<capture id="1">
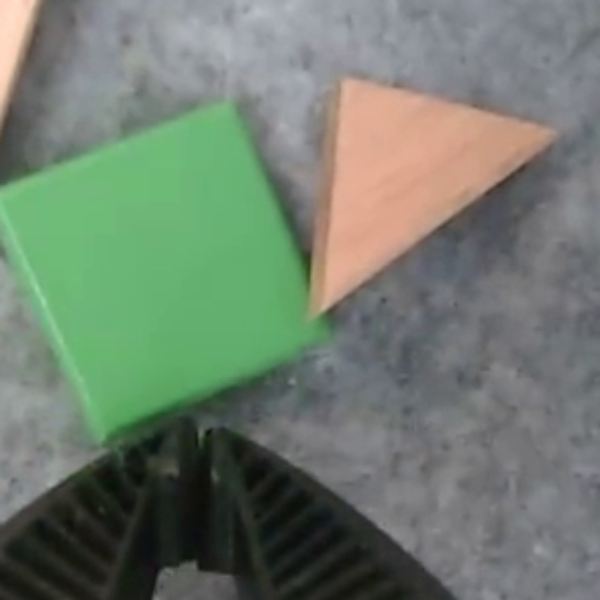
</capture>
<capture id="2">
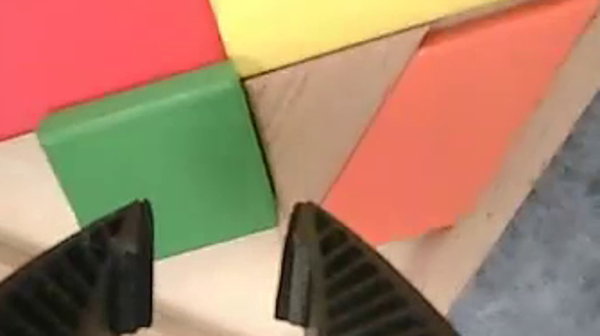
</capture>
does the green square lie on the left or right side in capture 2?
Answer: left
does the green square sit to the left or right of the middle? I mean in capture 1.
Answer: left
